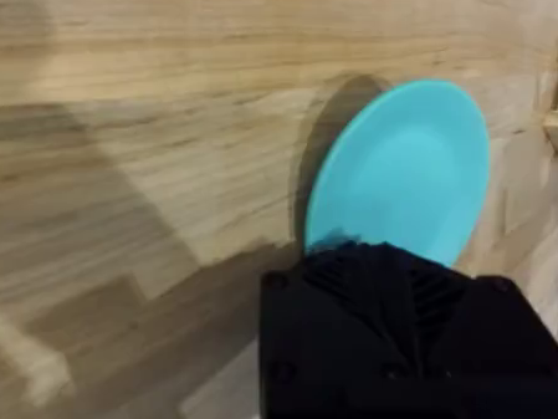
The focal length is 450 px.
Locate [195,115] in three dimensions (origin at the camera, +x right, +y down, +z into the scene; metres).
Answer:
(-0.027, -0.030, 0.143)

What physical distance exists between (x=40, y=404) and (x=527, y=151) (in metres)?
0.438

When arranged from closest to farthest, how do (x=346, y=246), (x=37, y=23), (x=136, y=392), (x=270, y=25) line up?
(x=37, y=23), (x=136, y=392), (x=270, y=25), (x=346, y=246)

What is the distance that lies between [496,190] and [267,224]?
27.3 centimetres

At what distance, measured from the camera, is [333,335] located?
13.7 cm

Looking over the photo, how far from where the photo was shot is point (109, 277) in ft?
0.422

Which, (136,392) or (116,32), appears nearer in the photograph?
(116,32)

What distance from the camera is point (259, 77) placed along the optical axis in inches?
6.38

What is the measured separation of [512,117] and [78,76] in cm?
36.3

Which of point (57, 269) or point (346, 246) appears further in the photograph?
point (346, 246)

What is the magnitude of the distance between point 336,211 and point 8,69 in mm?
130

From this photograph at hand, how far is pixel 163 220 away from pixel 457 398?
0.307 feet

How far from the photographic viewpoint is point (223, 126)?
15.3 cm

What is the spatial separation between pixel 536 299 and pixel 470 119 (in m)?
0.433

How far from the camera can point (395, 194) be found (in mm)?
205

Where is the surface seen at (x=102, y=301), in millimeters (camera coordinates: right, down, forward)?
(-51, 27, 127)

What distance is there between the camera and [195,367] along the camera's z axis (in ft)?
0.521

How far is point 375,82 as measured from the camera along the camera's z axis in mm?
220

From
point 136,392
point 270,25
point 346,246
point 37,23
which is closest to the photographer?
point 37,23

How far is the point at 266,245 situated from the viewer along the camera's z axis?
0.178 m

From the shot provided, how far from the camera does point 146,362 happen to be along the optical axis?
5.60 inches

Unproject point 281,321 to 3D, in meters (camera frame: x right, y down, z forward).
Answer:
(0.001, 0.035, 0.142)

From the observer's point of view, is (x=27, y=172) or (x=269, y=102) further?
(x=269, y=102)
